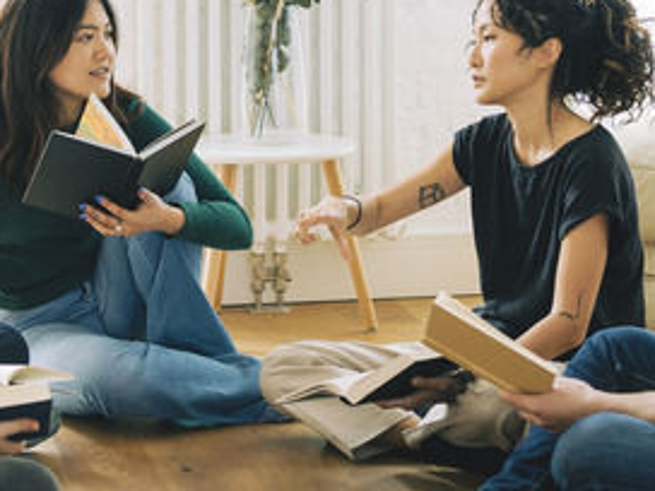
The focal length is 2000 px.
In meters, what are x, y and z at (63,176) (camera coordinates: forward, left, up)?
(3.44, 0.45, 0.12)

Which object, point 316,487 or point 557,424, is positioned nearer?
point 557,424

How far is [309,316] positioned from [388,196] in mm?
1439

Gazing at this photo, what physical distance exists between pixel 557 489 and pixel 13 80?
138 centimetres

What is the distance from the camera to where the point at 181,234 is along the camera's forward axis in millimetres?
3794

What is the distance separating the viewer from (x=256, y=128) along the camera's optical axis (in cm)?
493

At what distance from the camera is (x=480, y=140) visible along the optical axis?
11.7ft

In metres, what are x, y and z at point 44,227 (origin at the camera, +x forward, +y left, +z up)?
(3.84, 0.54, 0.03)

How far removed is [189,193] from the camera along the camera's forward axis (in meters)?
3.89

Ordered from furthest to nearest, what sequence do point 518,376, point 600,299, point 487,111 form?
point 487,111, point 600,299, point 518,376

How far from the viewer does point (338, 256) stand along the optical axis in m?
5.33

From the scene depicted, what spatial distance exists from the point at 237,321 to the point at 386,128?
69 centimetres

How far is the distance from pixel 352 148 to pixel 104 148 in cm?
160

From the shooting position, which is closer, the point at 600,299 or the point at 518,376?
the point at 518,376

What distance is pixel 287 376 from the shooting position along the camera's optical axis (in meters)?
3.69

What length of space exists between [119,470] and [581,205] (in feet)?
3.12

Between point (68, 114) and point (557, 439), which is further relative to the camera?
point (68, 114)

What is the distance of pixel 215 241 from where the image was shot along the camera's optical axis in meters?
3.83

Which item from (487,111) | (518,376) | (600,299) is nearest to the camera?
(518,376)

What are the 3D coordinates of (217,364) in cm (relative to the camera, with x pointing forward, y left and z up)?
(386, 21, -23)

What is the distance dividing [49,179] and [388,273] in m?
2.06

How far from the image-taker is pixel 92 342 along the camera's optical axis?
12.6 ft

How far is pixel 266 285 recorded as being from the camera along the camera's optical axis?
519 cm
